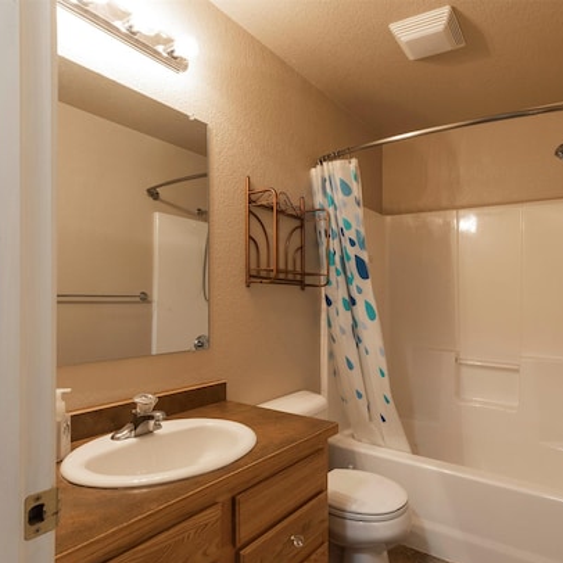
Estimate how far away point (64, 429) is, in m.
0.996
